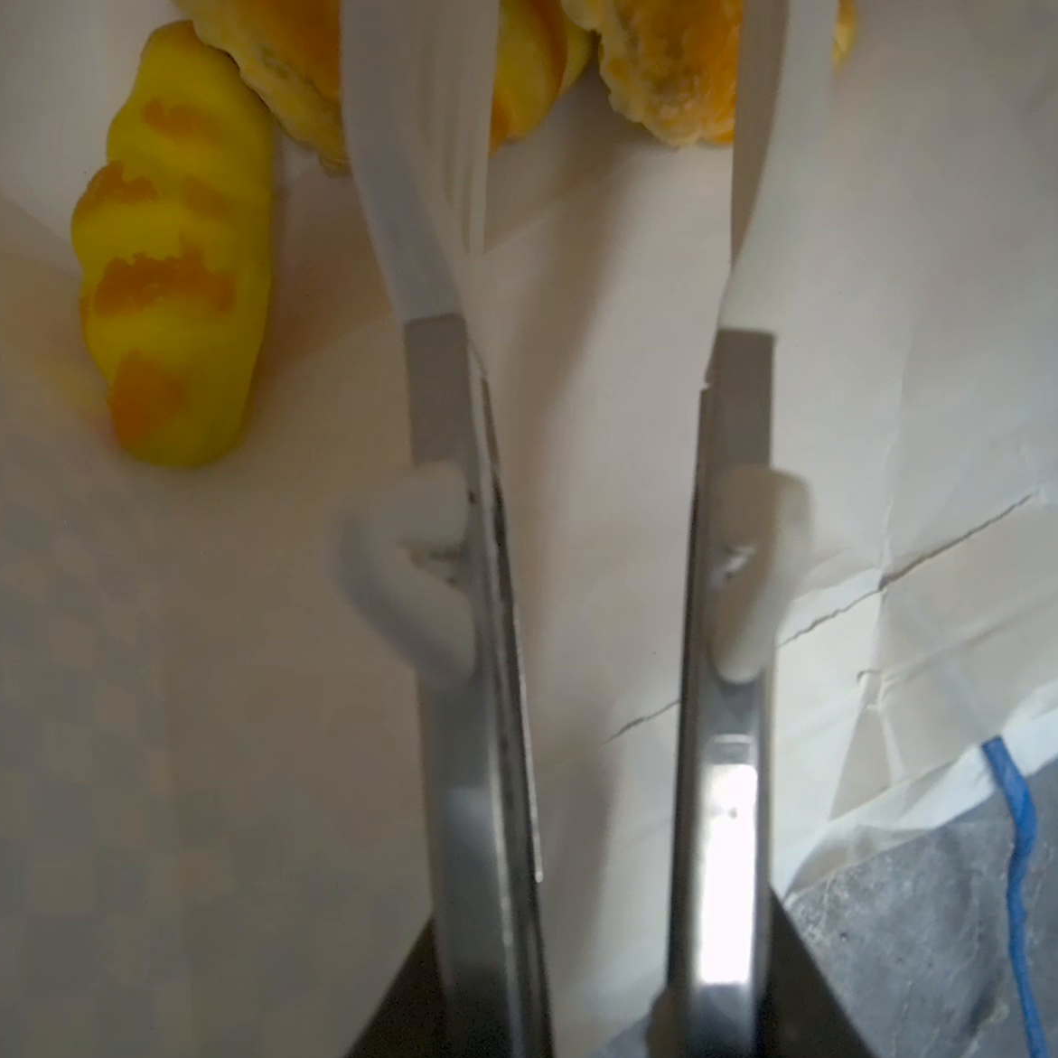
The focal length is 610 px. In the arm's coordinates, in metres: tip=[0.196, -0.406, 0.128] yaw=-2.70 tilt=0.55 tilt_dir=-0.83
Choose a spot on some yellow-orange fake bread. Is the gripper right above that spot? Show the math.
Yellow-orange fake bread: at (550, 61)
Going straight down, the gripper lands at: (650, 717)
Gap right in the picture ≈ -0.026 m
Gap up in the picture ≈ 0.195 m
Picture right, in the arm's axes = (cos(yaw), sin(yaw)) = (cos(-2.70), sin(-2.70)) = (-0.904, -0.427)
Picture up, in the arm's axes = (-sin(yaw), cos(yaw)) = (0.427, -0.904)
Move = gap right × picture right + gap up × picture up = -0.026 × (-0.904, -0.427) + 0.195 × (0.427, -0.904) = (0.107, -0.165) m
Target = tip + move = (0.196, -0.406) + (0.107, -0.165) = (0.303, -0.571) m
Length of the move = √(0.107² + (-0.165)²) = 0.197 m
Lined up (within 0.02 m)? 0.197 ≥ 0.02, so no
